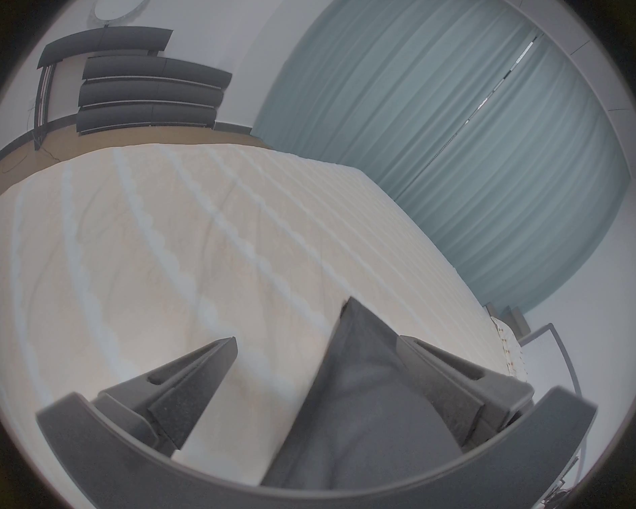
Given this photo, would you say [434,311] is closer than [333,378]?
No

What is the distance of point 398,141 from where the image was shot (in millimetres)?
1102

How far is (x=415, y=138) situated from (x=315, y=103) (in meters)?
0.926

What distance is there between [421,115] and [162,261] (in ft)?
5.174

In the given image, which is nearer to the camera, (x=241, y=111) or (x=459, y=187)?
(x=459, y=187)

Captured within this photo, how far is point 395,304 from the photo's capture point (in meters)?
0.280

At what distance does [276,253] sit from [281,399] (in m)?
0.151

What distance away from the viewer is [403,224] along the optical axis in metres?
0.749

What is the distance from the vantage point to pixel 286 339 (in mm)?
146

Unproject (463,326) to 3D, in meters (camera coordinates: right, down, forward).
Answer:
(0.471, 0.231, 0.437)

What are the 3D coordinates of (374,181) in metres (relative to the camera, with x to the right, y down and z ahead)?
(0.456, -0.583, 1.302)

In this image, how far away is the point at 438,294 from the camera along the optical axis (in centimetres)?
44.7

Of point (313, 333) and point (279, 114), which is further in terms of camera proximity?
point (279, 114)

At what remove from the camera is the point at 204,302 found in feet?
0.412

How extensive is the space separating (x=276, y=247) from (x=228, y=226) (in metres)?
0.063

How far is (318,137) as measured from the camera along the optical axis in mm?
1399

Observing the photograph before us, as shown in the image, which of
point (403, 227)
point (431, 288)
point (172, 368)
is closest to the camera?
point (172, 368)

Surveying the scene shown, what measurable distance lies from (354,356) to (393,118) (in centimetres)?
153.4

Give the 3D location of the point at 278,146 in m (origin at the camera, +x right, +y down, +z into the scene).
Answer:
(-0.412, -1.145, 1.641)

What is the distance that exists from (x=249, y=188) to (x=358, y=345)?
0.267 meters

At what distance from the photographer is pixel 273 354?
0.131m

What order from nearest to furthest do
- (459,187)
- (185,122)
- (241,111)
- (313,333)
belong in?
(313,333) → (459,187) → (185,122) → (241,111)

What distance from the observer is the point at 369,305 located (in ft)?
0.791
